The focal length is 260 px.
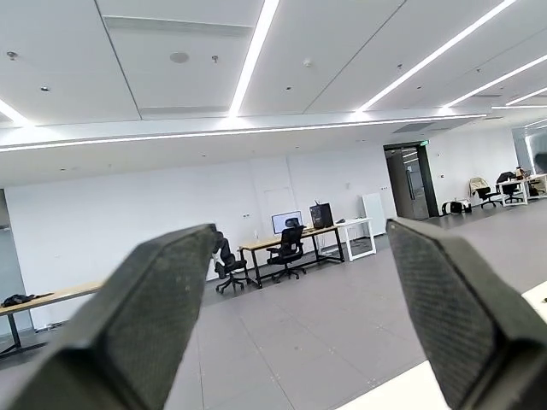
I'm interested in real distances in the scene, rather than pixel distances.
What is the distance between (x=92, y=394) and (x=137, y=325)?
0.013 meters

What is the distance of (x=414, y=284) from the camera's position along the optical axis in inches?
3.03

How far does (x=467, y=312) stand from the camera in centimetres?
5.7

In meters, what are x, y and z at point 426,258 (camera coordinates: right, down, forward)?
(0.038, 0.011, 0.070)

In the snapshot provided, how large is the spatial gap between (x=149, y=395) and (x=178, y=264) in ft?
0.101

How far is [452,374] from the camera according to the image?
6.2 centimetres

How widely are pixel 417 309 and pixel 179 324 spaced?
0.068 m

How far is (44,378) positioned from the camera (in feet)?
0.140

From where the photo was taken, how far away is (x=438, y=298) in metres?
0.066

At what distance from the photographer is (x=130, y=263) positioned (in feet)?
0.210

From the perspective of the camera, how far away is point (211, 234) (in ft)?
0.307

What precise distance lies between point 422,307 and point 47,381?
0.277 feet

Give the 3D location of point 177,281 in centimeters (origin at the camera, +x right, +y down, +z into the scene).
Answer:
(-3.0, 1.8, 7.1)

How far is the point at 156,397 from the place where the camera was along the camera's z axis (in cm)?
6.2

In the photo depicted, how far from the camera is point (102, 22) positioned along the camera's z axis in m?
1.808

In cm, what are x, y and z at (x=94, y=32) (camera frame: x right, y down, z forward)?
(-141.0, -135.6, 187.2)

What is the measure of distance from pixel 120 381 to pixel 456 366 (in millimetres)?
74
